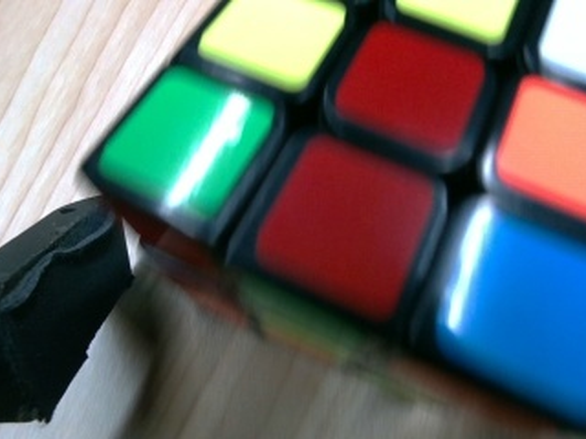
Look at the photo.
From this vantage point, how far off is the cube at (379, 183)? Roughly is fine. 5 centimetres
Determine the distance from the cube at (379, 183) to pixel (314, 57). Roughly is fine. 2 centimetres
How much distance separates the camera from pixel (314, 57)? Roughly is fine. 6 centimetres
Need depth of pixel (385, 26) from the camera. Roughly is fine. 6 centimetres
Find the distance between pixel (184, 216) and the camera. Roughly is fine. 5 centimetres
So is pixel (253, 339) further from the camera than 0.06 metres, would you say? yes
